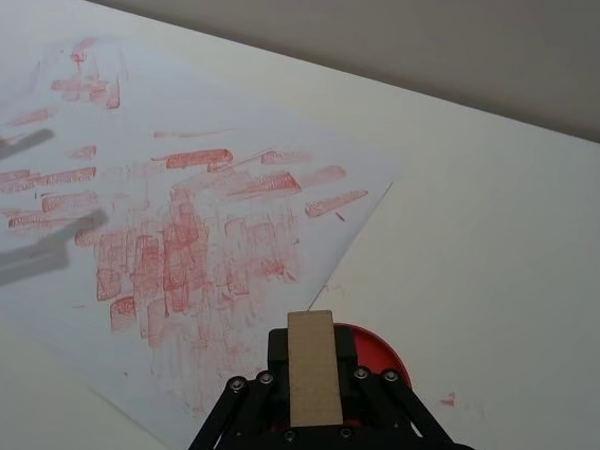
Q: Between the surface at (x=473, y=279) and the surface at (x=252, y=135), what's closest to the camera? Tell me briefly.
A: Pretty sure it's the surface at (x=473, y=279).
Q: If I drew a straight line from the surface at (x=19, y=177) to the surface at (x=385, y=182), how long would it be? Measure in cm. Roughly is fine. Tell me briefly.
A: 23 centimetres
Q: How far is the surface at (x=385, y=182) from me, looking through this camera? Measure in cm. Roughly is fine. Tell me briefly.
A: Roughly 27 centimetres.
Q: Depth reading at the surface at (x=239, y=223)? Measure in cm. Roughly is fine. Tell me briefly.
A: Depth: 24 centimetres.
Q: The surface at (x=235, y=178) or the surface at (x=363, y=330): which one is nearer the camera? Tell me briefly.
A: The surface at (x=363, y=330) is closer to the camera.
